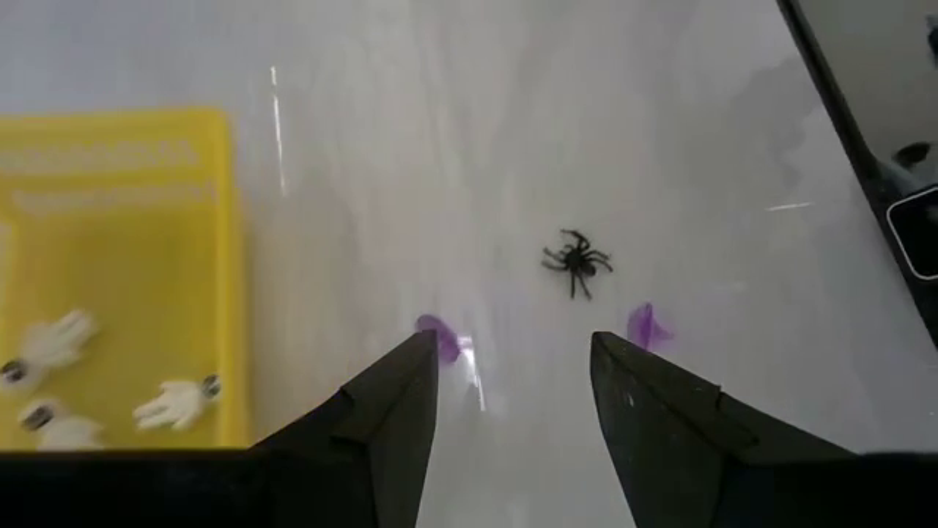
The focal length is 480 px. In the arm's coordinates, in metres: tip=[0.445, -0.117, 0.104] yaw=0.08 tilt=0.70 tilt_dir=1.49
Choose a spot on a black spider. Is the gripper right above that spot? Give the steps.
Black spider: pixel (576, 263)
Spot straight below the gripper: (465, 391)
Gap right in the picture ≈ 0.053 m
Gap up in the picture ≈ 0.061 m
Picture right, in the arm's axes = (cos(yaw), sin(yaw)) = (cos(0.08), sin(0.08)) = (0.997, 0.080)
Picture up, in the arm's axes = (-sin(yaw), cos(yaw)) = (-0.080, 0.997)
Move = gap right * picture right + gap up * picture up = 0.053 * (0.997, 0.080) + 0.061 * (-0.080, 0.997) = (0.048, 0.065) m
New position = tip + move = (0.445, -0.117) + (0.048, 0.065) = (0.493, -0.052) m
Distance to move = sqrt(0.048^2 + 0.065^2) = 0.081 m
Lined up (within 0.02 m)? 0.081 >= 0.02, so no
